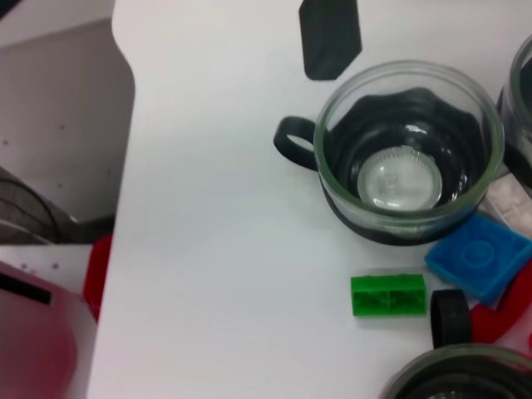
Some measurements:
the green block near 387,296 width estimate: 0.7 in
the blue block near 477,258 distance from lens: 8.8 in
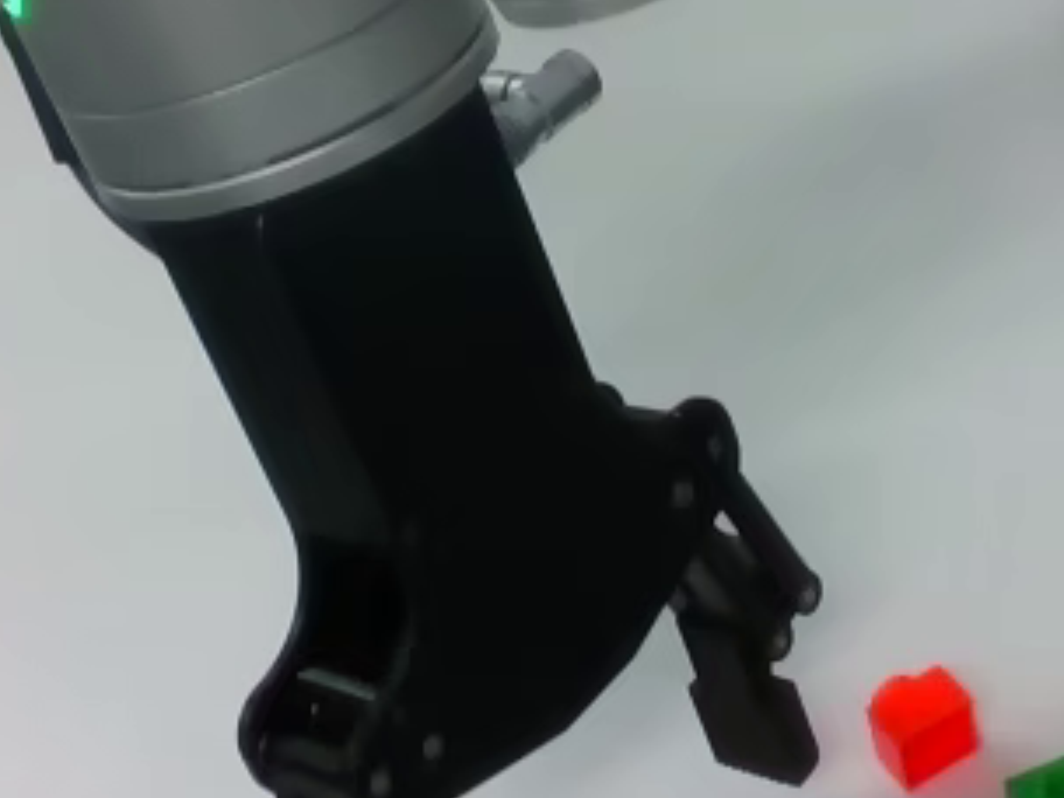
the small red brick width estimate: 0.7 in
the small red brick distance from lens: 14.3 in
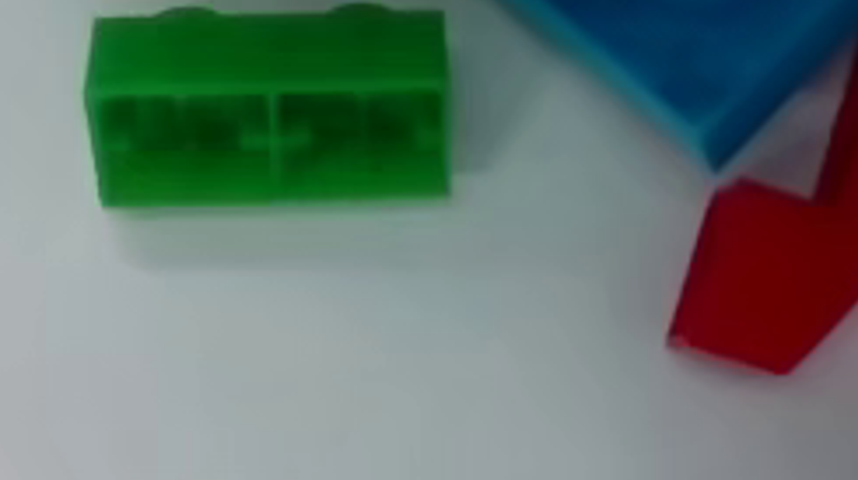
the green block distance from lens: 7.5 in
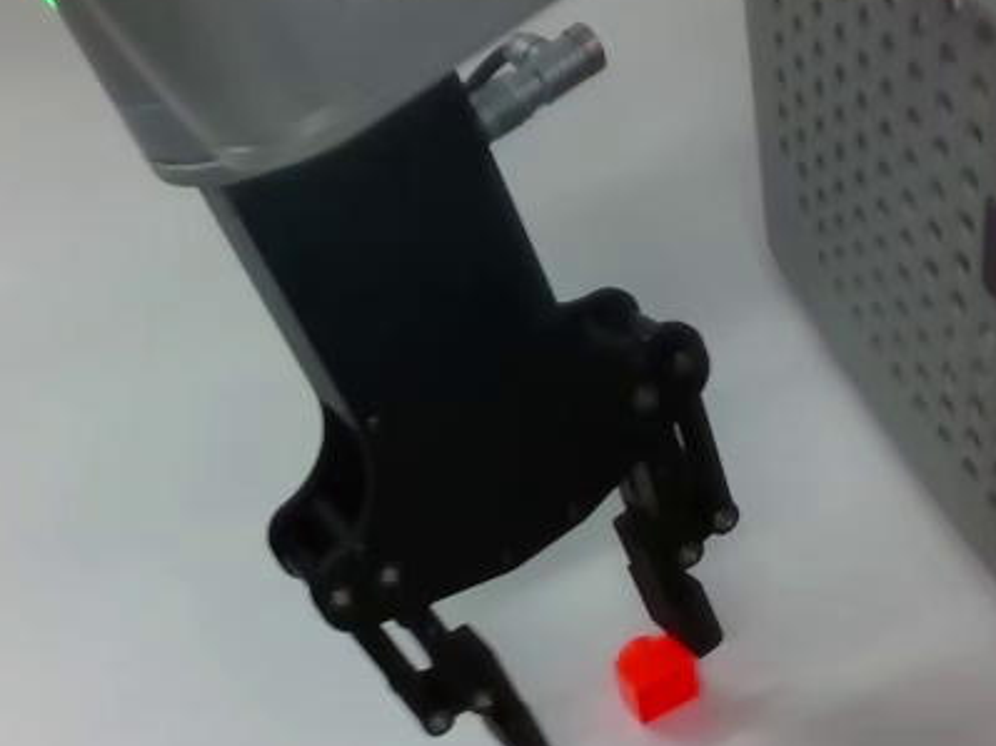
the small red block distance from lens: 13.2 in
